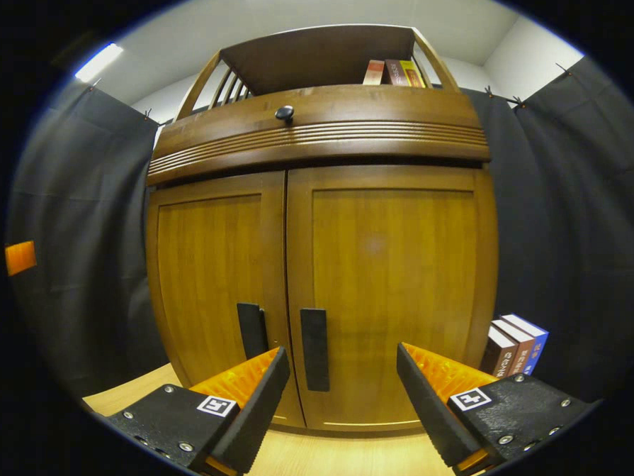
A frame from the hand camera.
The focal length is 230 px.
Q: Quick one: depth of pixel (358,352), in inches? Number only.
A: 10.8
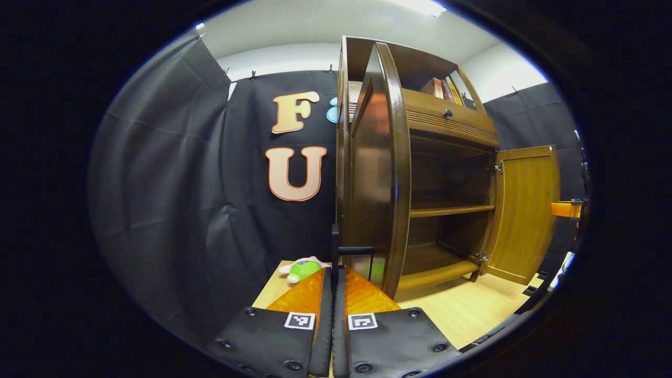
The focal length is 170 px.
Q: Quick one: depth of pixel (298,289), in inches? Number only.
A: 3.7
